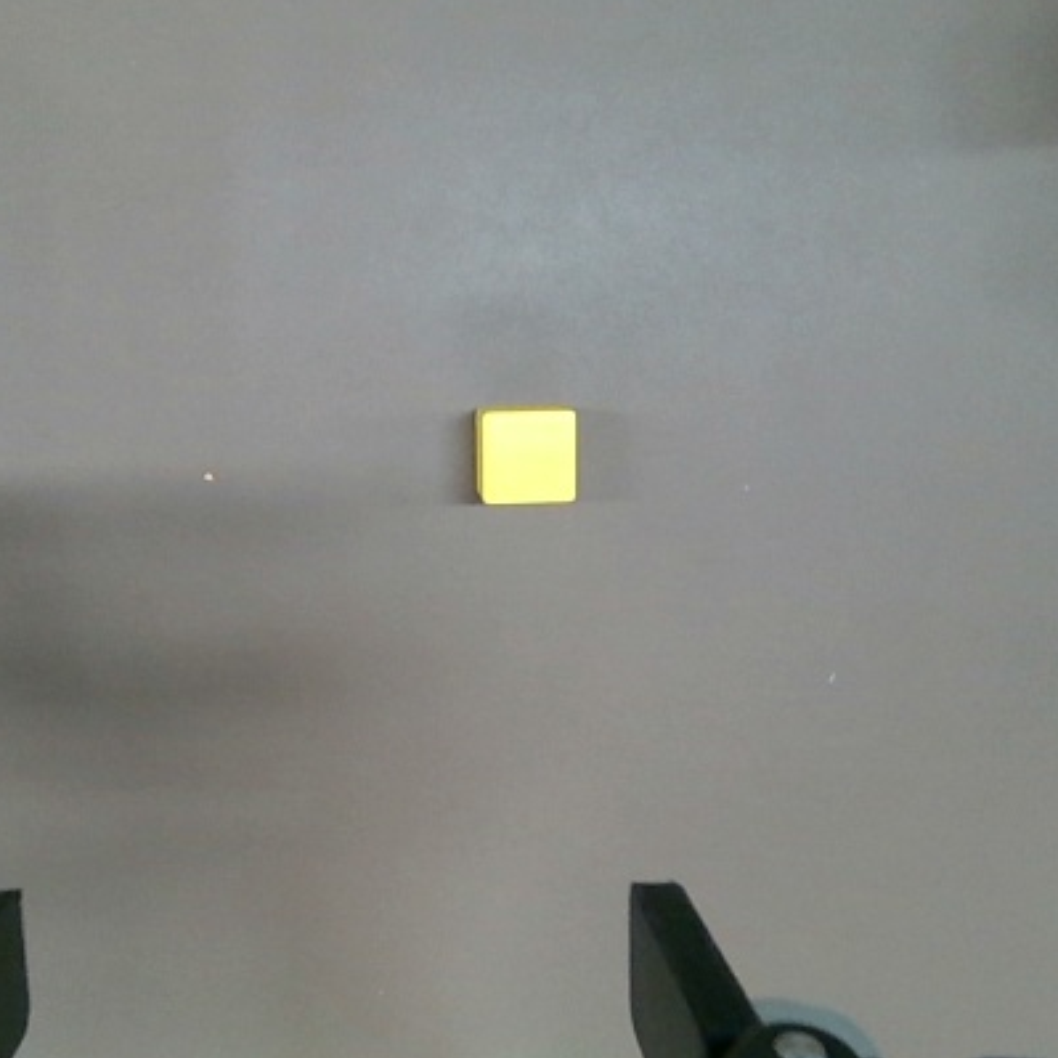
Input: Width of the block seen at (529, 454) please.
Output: About 5.6 cm, judging by the image.
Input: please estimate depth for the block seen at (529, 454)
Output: Roughly 54.8 cm.
